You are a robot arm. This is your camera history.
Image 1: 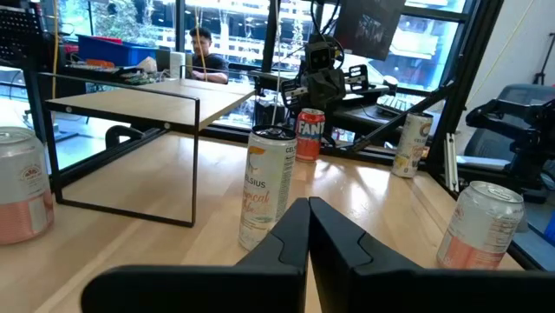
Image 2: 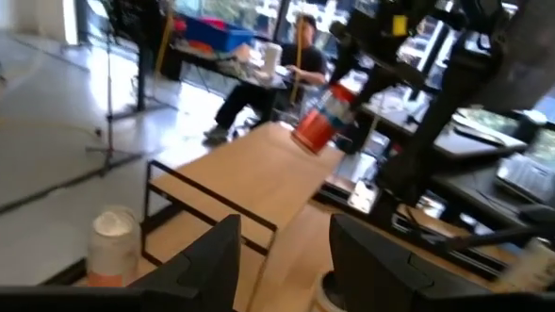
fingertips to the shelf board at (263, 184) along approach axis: 0.363 m
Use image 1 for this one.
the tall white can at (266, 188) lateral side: Left
